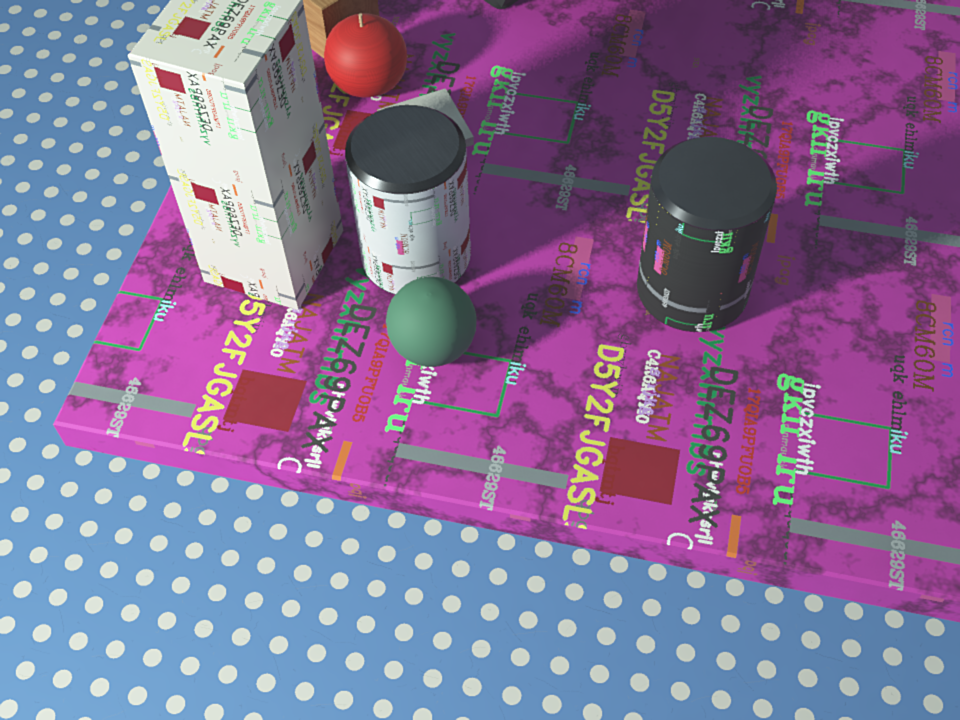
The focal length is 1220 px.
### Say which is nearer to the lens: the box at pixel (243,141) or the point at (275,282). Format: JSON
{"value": "box at pixel (243,141)"}

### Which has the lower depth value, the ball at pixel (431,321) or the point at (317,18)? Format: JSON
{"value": "ball at pixel (431,321)"}

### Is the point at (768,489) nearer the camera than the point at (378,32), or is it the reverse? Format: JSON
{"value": "point at (768,489)"}

